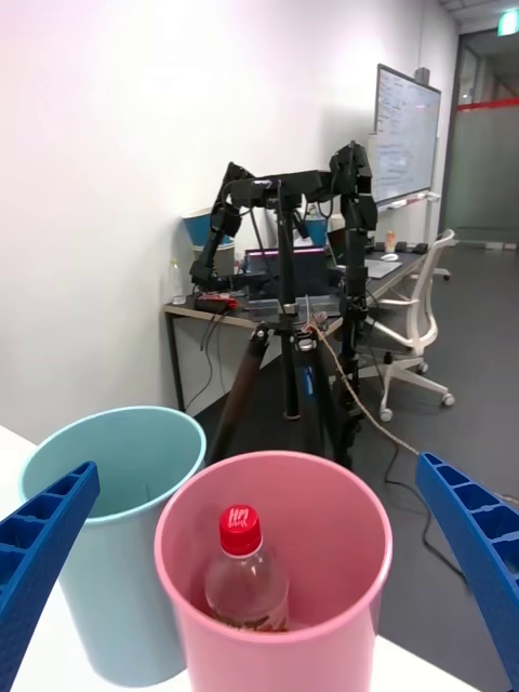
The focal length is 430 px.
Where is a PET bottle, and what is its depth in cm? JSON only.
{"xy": [245, 572], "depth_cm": 31.6}
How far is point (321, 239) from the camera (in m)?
2.52
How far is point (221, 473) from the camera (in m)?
0.36
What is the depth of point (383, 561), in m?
0.27
